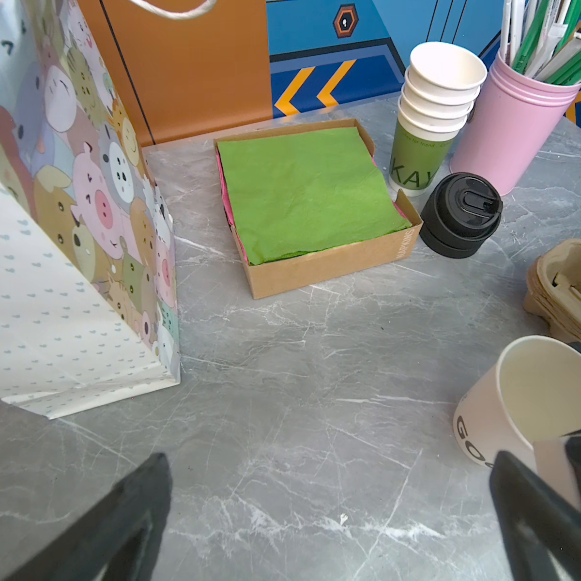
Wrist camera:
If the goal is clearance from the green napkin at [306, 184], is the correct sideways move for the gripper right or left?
right
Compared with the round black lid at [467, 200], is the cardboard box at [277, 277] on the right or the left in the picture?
left
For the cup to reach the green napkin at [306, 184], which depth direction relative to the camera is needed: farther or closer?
farther
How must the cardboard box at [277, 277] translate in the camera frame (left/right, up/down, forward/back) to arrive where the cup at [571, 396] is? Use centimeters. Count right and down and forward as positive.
25.1, 9.2, -8.8
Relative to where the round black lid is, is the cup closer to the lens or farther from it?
closer
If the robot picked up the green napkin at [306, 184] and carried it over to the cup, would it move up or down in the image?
down
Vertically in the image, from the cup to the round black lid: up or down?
up
